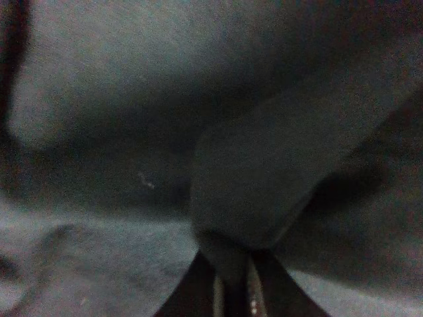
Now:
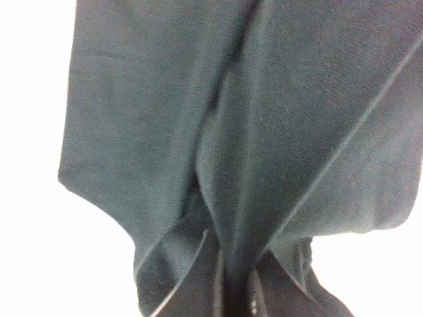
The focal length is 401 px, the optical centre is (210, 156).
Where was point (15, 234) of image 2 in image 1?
out of view
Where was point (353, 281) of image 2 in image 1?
out of view
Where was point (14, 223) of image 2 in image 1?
out of view
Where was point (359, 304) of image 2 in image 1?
out of view
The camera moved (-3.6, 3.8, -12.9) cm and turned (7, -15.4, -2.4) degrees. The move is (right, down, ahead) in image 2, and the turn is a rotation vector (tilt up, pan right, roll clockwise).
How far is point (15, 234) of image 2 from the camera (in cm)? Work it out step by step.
Same point in image 1: out of view, so can't triangulate
Estimated depth ≈ 37.5 cm
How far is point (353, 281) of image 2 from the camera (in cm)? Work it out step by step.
Same point in image 1: out of view, so can't triangulate
Estimated depth ≈ 26.8 cm
